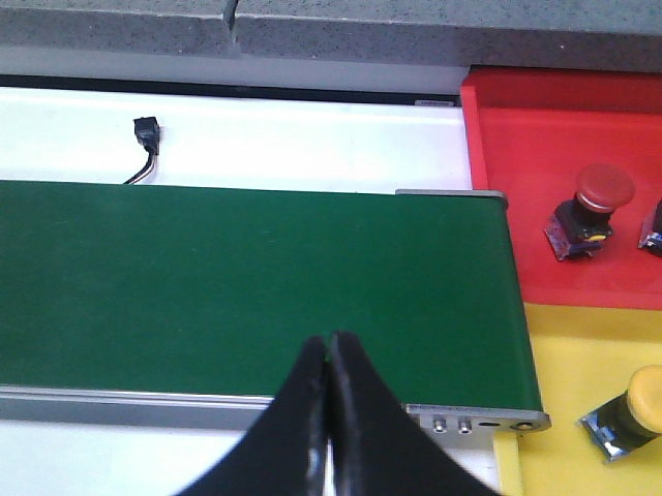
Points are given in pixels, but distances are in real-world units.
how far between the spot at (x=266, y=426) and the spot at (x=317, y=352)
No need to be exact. about 3 centimeters
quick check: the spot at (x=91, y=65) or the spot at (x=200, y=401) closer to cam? the spot at (x=200, y=401)
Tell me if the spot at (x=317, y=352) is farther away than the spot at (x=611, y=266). no
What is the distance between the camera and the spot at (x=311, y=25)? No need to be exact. about 44 centimeters
